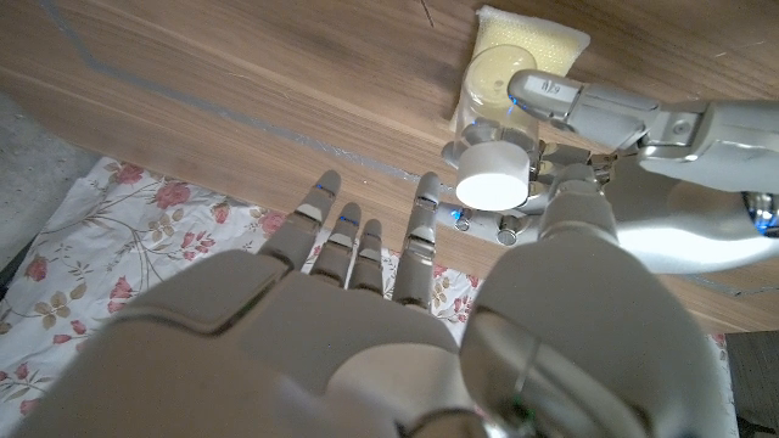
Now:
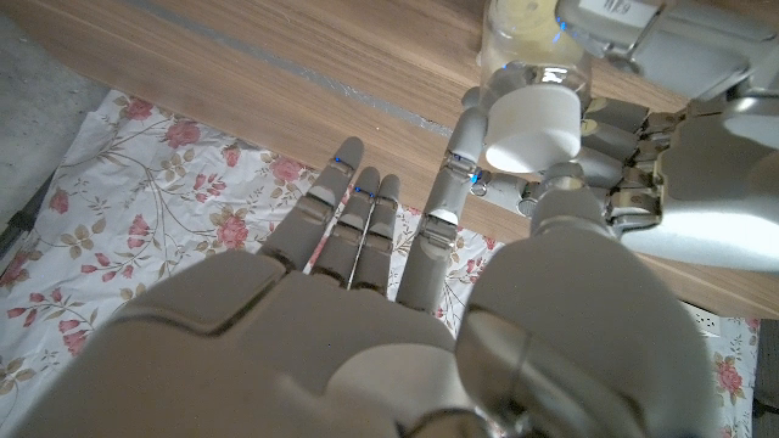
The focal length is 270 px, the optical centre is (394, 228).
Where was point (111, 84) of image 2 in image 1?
[103, 152]
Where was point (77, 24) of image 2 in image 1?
[82, 103]
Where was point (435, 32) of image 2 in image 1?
[413, 106]
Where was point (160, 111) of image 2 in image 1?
[150, 174]
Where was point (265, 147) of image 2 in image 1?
[255, 203]
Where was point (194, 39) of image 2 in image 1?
[197, 113]
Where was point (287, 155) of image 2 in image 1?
[277, 209]
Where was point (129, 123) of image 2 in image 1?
[119, 187]
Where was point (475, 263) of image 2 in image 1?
[461, 301]
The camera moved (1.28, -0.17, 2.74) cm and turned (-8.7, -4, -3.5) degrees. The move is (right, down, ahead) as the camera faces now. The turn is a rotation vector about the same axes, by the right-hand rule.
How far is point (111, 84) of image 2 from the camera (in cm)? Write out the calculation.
Match in image 1: (103, 152)
Lens distortion: small, but non-square pixels can throw off triangulation
Depth ≈ 49.2 cm
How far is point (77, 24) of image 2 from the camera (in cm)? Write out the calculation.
Match in image 1: (82, 103)
Lens distortion: small, but non-square pixels can throw off triangulation
Depth ≈ 36.6 cm
